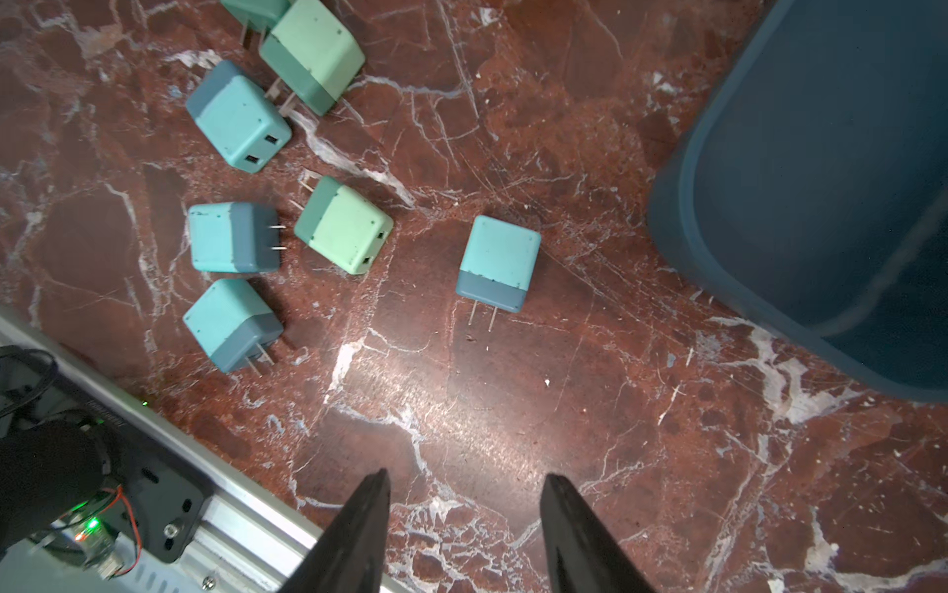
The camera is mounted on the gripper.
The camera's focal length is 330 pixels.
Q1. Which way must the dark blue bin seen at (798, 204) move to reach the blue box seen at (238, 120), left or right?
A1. Left.

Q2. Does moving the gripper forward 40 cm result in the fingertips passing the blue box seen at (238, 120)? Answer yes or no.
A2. Yes.

